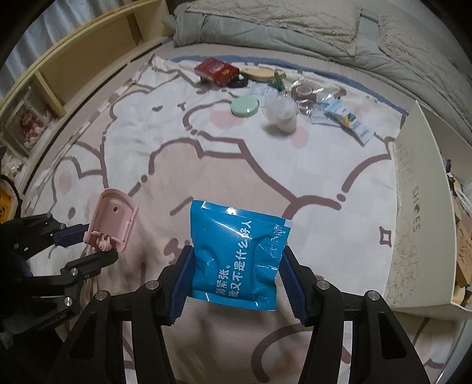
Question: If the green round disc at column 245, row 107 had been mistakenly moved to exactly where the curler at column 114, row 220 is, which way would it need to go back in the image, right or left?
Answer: right

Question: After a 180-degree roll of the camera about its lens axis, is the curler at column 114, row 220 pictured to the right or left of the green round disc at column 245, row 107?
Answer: right

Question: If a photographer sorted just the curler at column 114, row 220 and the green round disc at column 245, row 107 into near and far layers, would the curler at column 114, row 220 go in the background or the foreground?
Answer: the foreground

